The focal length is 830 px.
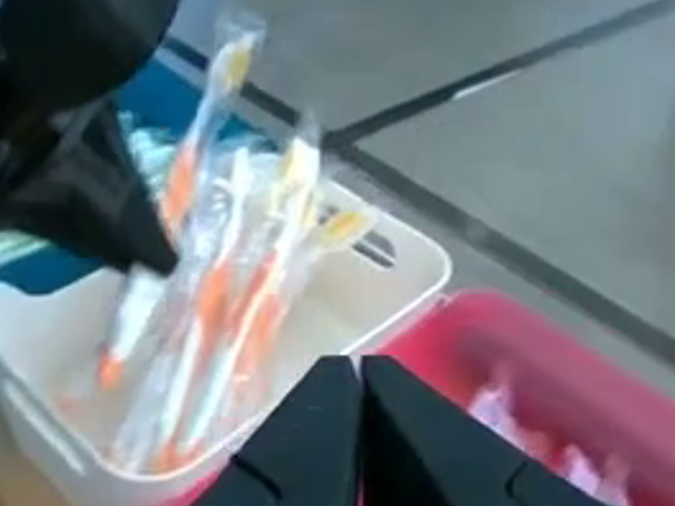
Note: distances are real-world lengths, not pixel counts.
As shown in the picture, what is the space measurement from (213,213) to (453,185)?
176.6 cm

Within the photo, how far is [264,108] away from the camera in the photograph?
7.650 ft

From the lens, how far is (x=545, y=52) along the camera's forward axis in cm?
280.0

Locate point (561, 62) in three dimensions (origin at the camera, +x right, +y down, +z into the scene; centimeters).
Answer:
(72.0, -61.6, 274.1)

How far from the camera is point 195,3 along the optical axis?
9.342 ft

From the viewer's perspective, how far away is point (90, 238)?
0.304 m

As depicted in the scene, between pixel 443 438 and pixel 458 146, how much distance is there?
2.235m

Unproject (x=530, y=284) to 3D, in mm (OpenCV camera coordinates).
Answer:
(420, 70, 1853)

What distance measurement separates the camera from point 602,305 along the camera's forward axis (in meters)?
1.825

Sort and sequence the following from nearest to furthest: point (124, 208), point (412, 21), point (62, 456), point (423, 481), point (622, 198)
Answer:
point (423, 481)
point (124, 208)
point (62, 456)
point (622, 198)
point (412, 21)

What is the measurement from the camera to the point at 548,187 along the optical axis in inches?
85.35

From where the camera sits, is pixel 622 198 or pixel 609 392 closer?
pixel 609 392

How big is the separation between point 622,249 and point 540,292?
29.4 cm

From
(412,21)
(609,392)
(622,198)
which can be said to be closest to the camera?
(609,392)

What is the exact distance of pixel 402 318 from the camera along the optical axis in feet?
1.213

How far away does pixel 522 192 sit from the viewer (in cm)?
213.5

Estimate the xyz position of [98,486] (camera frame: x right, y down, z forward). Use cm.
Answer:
(-9.1, 8.9, 31.2)

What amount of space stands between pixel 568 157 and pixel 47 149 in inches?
84.77

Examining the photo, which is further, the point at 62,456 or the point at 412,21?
the point at 412,21

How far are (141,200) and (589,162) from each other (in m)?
2.119

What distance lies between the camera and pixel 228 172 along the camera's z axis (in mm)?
414

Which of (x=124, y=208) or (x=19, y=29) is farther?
(x=124, y=208)

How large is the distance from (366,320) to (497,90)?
7.218ft
